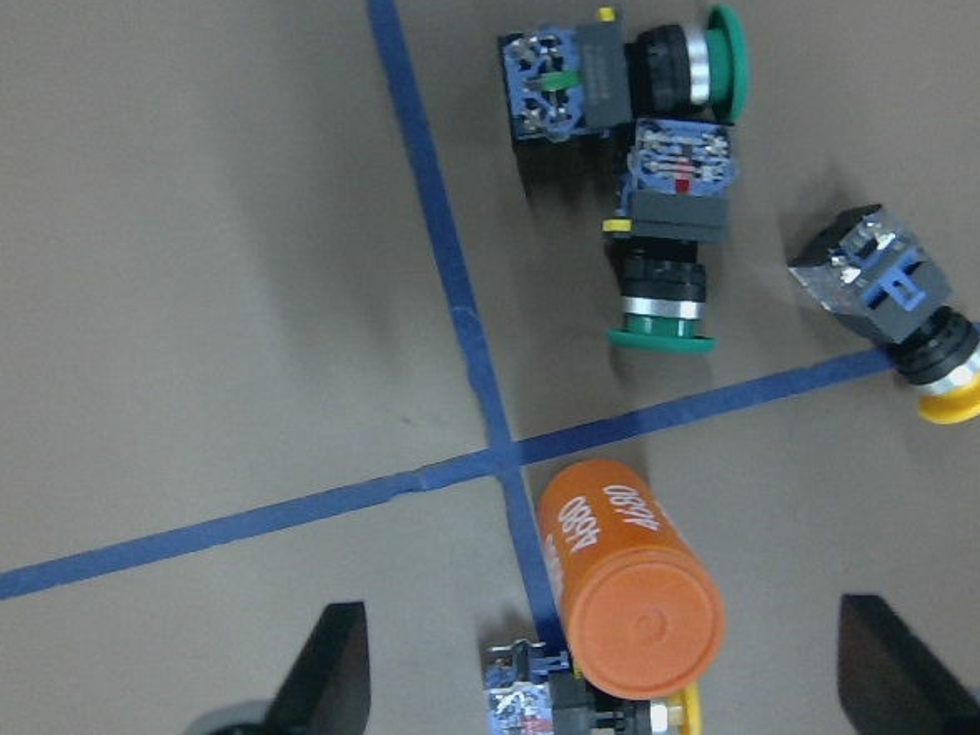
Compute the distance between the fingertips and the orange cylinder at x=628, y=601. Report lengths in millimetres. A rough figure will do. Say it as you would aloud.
Sixty-two millimetres
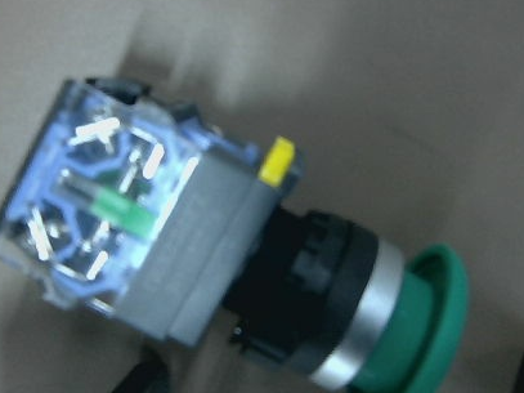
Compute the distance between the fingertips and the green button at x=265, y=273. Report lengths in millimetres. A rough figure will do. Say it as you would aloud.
Seventy-two millimetres
